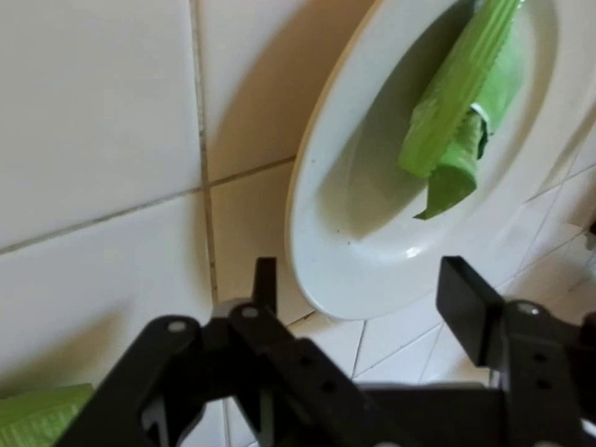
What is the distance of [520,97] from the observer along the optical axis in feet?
0.83

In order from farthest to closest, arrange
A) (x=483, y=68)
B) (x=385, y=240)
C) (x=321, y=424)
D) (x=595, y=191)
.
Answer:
(x=595, y=191)
(x=385, y=240)
(x=483, y=68)
(x=321, y=424)

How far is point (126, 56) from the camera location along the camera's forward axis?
0.13m

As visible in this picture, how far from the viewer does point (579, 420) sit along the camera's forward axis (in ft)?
0.26

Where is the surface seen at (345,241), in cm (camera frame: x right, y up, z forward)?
(2.3, -0.9, 22.5)

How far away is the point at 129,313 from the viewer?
18.3 centimetres

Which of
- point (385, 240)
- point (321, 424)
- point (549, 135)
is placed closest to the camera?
point (321, 424)

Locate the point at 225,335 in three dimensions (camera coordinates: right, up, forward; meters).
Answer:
(-0.019, -0.029, 0.119)

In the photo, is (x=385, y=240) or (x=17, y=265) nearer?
(x=17, y=265)

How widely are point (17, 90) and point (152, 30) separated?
39mm

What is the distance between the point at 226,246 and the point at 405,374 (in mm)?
297

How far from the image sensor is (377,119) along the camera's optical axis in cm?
19.9

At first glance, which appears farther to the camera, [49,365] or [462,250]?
[462,250]

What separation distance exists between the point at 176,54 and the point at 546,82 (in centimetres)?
20.6

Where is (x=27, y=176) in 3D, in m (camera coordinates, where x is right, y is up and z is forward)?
(-0.078, 0.014, 0.129)

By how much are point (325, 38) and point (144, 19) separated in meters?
0.07

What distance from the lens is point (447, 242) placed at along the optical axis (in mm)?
294

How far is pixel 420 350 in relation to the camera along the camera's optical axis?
0.41 m

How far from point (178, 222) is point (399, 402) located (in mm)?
110

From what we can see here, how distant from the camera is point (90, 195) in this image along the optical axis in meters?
0.14

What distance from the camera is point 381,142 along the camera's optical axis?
0.21 m

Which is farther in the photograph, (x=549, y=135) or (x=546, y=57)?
(x=549, y=135)

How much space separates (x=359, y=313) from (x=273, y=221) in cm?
8.5
